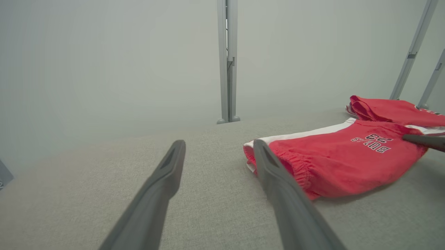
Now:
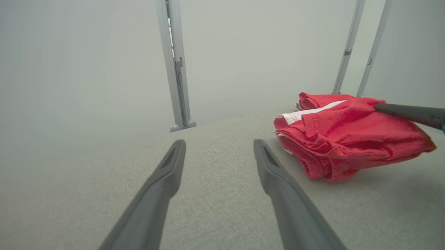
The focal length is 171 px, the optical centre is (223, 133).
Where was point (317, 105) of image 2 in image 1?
[369, 108]
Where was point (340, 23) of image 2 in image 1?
[405, 23]
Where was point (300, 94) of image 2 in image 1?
[351, 97]
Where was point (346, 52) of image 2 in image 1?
[410, 55]
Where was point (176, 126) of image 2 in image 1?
[222, 120]
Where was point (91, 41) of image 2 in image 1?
[162, 43]
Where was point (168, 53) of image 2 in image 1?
[222, 54]
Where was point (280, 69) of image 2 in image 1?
[331, 71]
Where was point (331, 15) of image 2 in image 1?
[395, 14]
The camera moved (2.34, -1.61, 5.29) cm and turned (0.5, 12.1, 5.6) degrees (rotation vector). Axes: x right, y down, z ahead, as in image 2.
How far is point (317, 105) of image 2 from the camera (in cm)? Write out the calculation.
Same point in image 1: (369, 108)
Lens distortion: too large to triangulate
Depth ≈ 41.4 cm
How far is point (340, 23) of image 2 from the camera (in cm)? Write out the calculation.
Same point in image 1: (405, 23)
Lens distortion: too large to triangulate
Depth ≈ 86.6 cm
